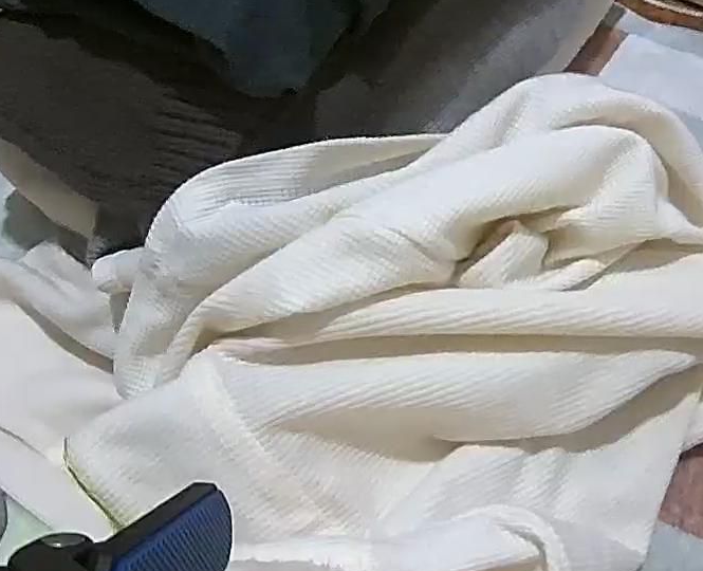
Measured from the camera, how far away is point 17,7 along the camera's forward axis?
38.5 cm

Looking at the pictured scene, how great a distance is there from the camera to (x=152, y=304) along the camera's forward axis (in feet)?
1.039

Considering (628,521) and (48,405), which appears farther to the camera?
(48,405)

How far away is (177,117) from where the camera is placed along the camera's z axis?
12.69 inches

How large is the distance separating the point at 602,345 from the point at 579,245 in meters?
0.042

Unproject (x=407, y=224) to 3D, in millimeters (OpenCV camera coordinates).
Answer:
(20, -22, 285)

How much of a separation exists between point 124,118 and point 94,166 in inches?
1.06

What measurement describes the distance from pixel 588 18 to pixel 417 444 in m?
0.352

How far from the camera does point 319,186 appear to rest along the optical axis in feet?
1.037

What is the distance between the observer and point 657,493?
324 millimetres

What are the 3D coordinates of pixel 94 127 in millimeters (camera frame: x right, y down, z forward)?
(-120, -72, 347)

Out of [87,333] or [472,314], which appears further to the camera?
[87,333]

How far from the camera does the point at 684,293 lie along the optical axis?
1.031 feet

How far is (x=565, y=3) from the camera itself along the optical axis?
439mm

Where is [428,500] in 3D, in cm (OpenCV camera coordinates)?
(2.9, 8.4, 29.9)

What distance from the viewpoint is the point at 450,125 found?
0.386m

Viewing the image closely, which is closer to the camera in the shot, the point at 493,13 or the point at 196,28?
the point at 196,28

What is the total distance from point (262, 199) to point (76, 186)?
0.360ft

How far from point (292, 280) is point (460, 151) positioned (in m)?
0.083

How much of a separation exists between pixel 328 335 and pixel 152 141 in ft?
0.386

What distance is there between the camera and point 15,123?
376 millimetres
